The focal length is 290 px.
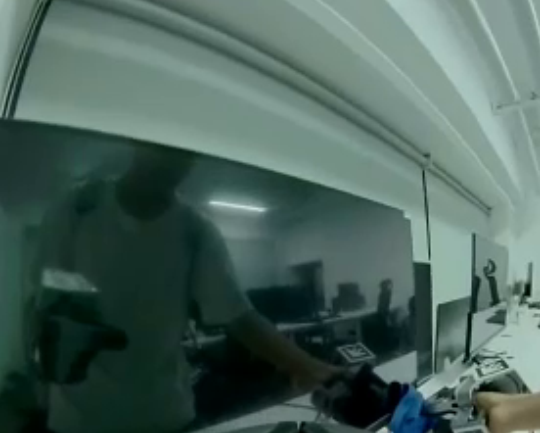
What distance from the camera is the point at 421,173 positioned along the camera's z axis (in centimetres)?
156.9

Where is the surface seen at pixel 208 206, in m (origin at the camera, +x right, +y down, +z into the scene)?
(-0.058, -0.010, 0.280)

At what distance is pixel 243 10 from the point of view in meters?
0.739

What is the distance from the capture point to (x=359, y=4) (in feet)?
2.879

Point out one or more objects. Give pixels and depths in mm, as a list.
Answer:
- screen [151,279]: 235 mm

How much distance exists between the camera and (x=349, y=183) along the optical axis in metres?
1.087

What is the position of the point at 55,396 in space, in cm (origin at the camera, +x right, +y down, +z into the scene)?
(-16.3, 12.5, 16.8)

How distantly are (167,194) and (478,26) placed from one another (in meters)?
1.310

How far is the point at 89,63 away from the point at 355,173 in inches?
35.97

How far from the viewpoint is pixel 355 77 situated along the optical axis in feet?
3.281

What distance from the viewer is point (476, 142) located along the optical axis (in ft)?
5.332

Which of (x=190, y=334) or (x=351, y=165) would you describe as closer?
(x=190, y=334)

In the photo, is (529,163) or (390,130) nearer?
(390,130)

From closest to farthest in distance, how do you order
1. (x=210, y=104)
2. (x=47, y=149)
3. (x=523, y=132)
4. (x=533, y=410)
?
(x=47, y=149), (x=533, y=410), (x=210, y=104), (x=523, y=132)

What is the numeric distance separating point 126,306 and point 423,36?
4.350ft

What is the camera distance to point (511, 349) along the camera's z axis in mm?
967

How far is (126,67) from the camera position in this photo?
64.1cm

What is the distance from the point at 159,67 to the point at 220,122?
0.202 m
